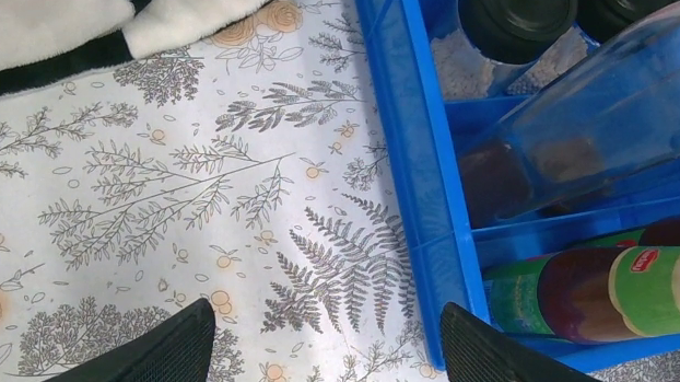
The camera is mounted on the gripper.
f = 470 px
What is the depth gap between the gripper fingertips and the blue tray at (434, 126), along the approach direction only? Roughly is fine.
14 centimetres
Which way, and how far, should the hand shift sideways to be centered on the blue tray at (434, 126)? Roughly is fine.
6 centimetres right
